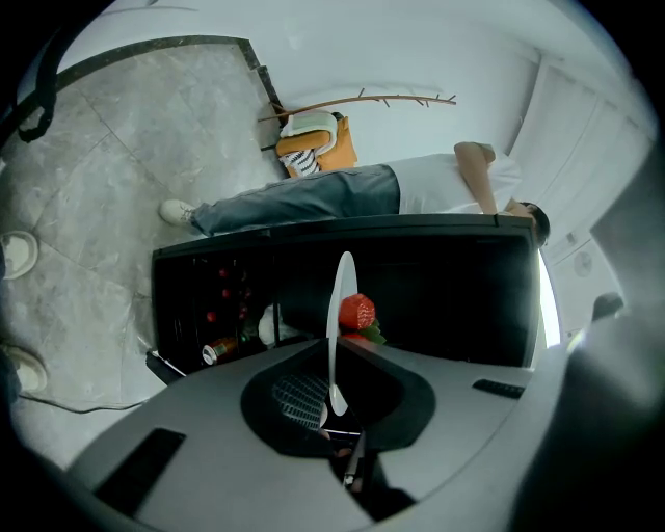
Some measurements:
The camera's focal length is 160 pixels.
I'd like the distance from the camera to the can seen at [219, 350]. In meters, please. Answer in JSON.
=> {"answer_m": 0.342}
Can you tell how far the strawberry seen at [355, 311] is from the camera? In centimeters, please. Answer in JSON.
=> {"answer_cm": 12.1}
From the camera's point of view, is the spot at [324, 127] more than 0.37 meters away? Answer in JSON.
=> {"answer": true}
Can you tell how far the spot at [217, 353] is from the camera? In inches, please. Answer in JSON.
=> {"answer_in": 13.1}
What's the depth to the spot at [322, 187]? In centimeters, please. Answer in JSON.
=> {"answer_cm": 36.4}
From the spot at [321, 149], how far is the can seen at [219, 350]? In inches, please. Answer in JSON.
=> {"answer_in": 48.5}
